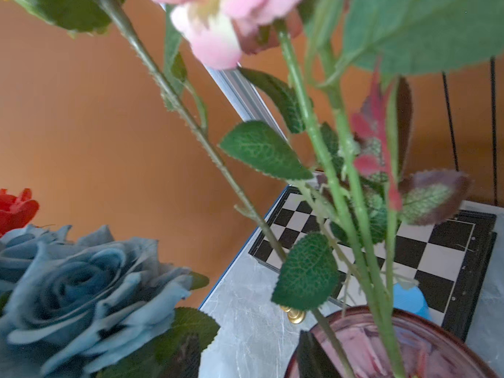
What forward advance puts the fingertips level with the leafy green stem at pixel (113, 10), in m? About 0.069 m
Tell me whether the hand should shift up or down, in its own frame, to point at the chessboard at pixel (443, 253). Down
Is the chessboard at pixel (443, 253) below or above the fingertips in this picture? Above
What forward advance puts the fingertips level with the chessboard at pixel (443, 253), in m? About 0.170 m
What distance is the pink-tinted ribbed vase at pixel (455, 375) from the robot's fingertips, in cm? About 9.1 cm
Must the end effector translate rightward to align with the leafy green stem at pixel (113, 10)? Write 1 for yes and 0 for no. 0
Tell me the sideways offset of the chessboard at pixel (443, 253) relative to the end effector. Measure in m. 0.223 m right
